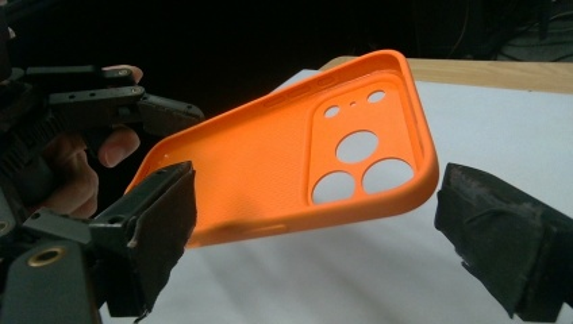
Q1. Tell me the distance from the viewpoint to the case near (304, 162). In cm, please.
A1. around 12.6 centimeters

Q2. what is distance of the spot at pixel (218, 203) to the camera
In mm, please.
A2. around 142 millimeters

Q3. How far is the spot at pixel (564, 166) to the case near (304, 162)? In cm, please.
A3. around 24.4 centimeters

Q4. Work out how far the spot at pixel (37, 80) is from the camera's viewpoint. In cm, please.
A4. around 16.5 centimeters

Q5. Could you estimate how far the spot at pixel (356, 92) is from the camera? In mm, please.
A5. around 134 millimeters

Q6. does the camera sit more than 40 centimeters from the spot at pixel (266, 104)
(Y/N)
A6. N

